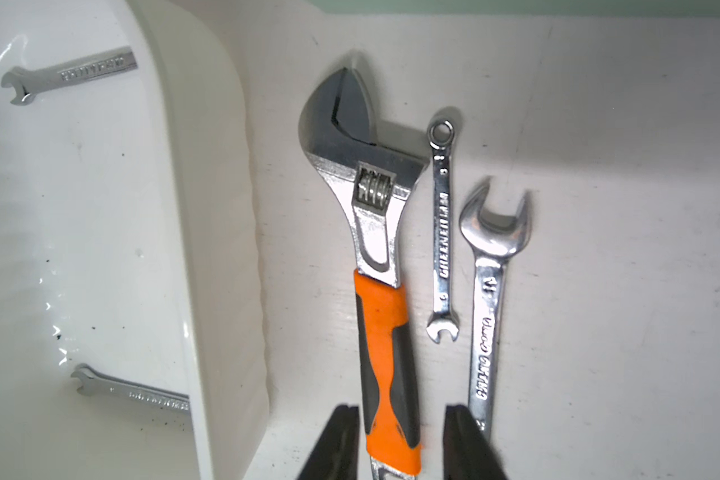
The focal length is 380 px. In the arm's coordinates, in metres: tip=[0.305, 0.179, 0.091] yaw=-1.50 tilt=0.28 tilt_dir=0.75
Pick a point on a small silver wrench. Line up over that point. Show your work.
Small silver wrench: pixel (441, 130)
Where the gripper would land: (423, 282)
Offset right in the image ≈ 0.007 m
Offset up in the image ≈ 0.065 m
Image right, in the arm's axes = (cos(yaw), sin(yaw)) = (cos(-1.50), sin(-1.50)) = (0.071, -0.997)
Image up, in the arm's axes = (-sin(yaw), cos(yaw)) = (0.997, 0.071)
Move = offset right × image right + offset up × image up = 0.007 × (0.071, -0.997) + 0.065 × (0.997, 0.071) = (0.065, -0.002) m
Target = tip + move = (0.305, 0.179) + (0.065, -0.002) = (0.370, 0.177) m
Length of the move = √(0.065² + (-0.002)²) = 0.065 m
Already lined up (within 0.02 m)? 0.065 ≥ 0.02, so no
